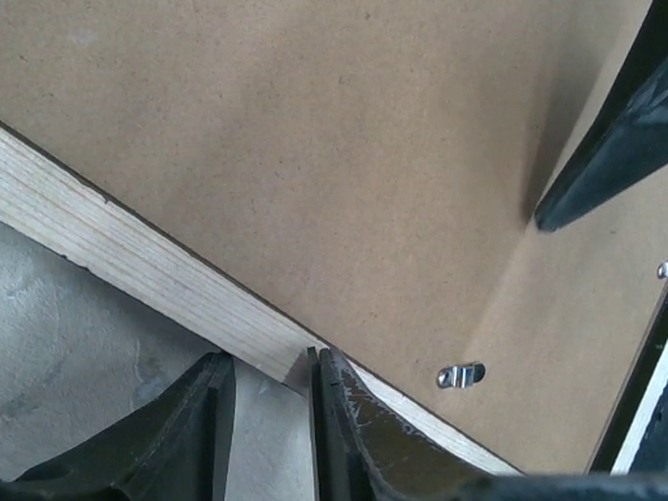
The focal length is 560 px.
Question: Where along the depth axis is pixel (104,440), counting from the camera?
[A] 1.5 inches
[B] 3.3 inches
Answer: [B]

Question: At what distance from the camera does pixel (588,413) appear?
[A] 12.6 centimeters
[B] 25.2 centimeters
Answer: [B]

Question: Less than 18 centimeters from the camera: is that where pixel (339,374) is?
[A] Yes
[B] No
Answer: [A]

